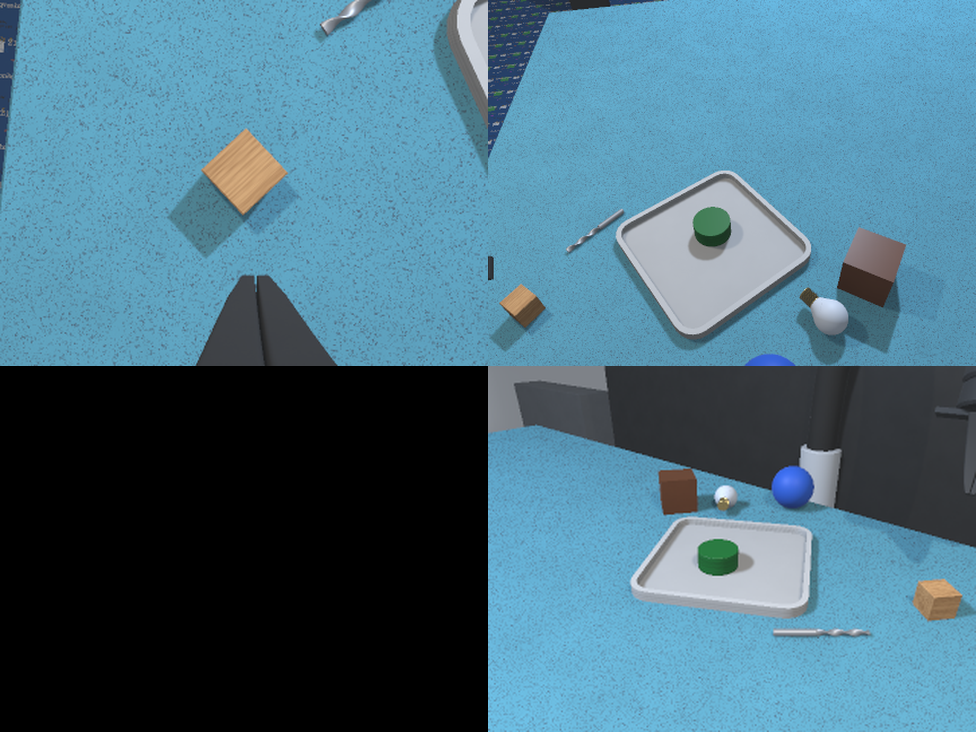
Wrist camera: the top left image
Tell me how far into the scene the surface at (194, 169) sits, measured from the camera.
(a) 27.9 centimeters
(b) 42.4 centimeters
(a) 27.9 centimeters
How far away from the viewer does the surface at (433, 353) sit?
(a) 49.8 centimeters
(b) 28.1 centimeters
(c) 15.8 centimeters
(b) 28.1 centimeters
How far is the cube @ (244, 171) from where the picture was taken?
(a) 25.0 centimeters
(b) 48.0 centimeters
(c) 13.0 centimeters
(a) 25.0 centimeters
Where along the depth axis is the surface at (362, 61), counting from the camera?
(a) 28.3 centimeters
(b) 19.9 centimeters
(a) 28.3 centimeters
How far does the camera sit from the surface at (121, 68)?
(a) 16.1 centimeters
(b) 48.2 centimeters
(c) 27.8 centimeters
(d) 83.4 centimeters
(c) 27.8 centimeters
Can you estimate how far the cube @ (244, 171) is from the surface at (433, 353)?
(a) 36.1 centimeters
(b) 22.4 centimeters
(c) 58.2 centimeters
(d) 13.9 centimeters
(d) 13.9 centimeters
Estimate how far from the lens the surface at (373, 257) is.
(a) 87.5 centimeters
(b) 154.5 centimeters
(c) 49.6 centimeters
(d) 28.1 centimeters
(d) 28.1 centimeters
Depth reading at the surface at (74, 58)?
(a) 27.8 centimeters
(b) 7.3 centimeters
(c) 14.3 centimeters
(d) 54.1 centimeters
(a) 27.8 centimeters
